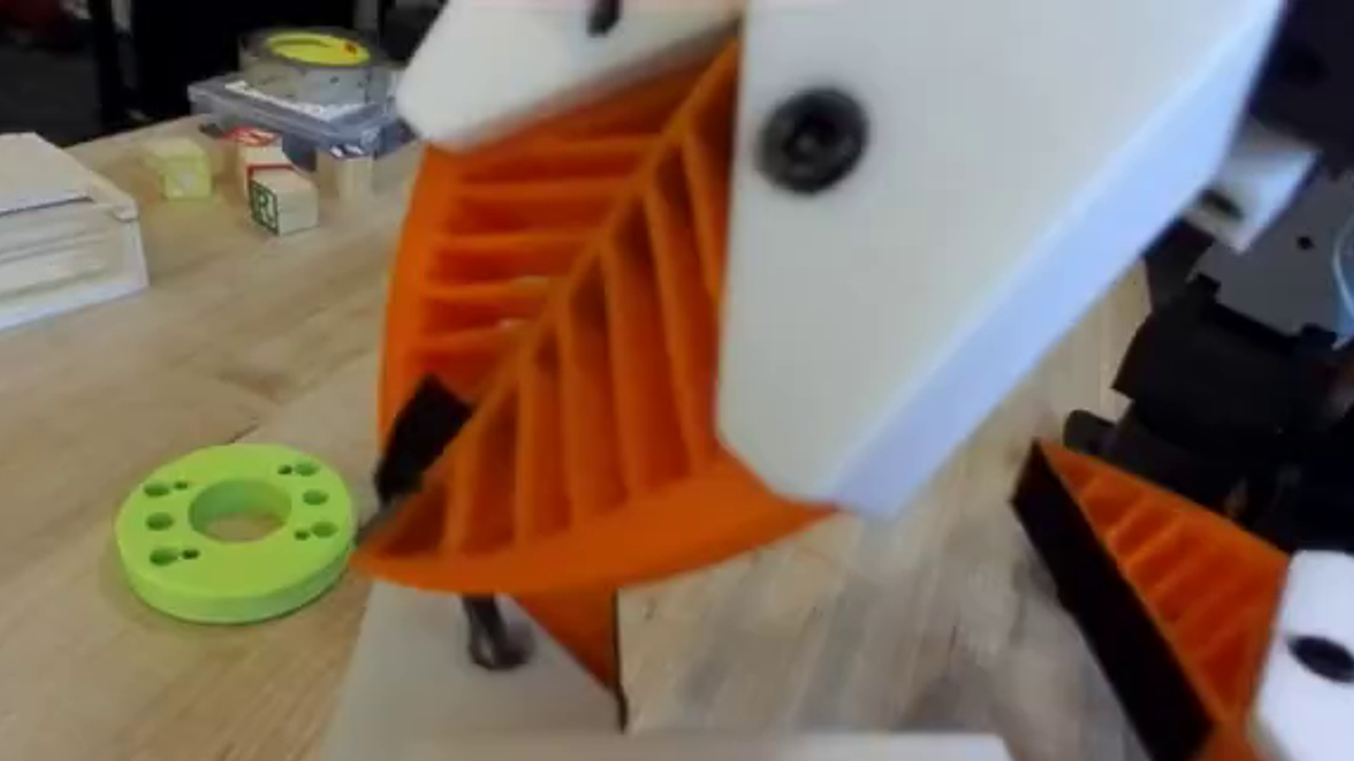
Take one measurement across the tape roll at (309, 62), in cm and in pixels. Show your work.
True size ≈ 9.9 cm
Opposite edges: (243, 67), (375, 67)
Apparent size = 375 - 243 = 132 px
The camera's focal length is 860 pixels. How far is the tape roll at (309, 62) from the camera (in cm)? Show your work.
Distance from the camera = focal length * true size / apparent size = 860 * 9.9 / 132 = 64.5 cm
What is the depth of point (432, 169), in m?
0.14
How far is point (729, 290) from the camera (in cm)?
9.8
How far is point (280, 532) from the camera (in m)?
0.34
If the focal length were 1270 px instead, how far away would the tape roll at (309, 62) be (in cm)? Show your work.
Distance from the camera = focal length * true size / apparent size = 1270 * 9.9 / 132 = 95.2 cm
